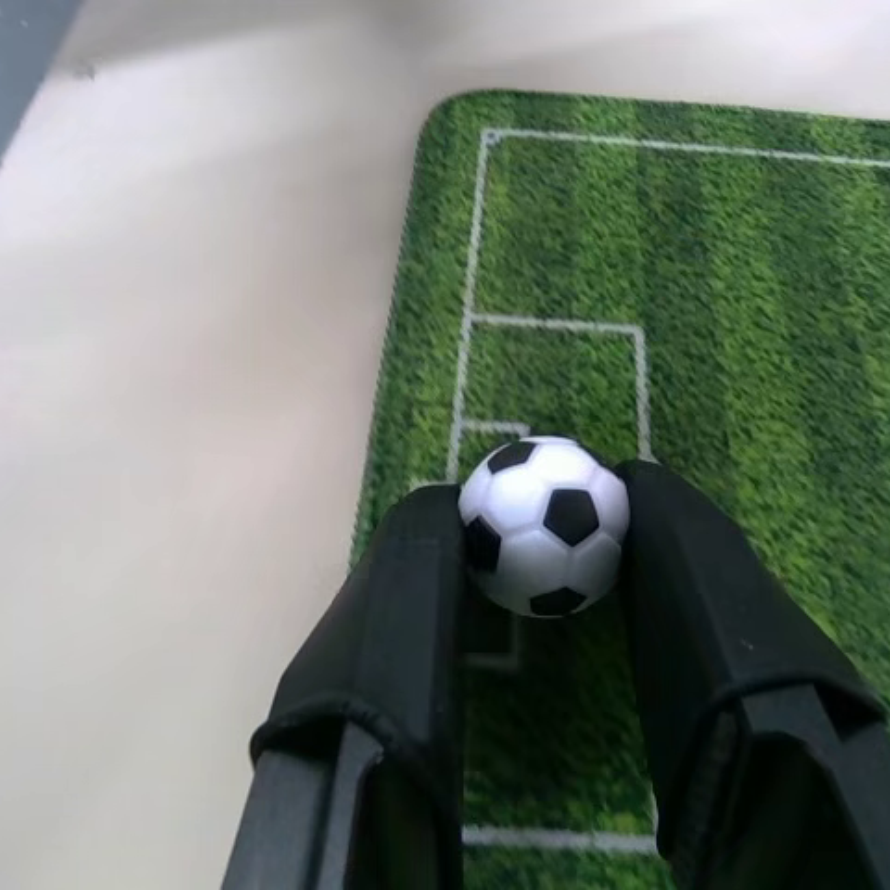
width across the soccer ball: 19 mm
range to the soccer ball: 85 mm
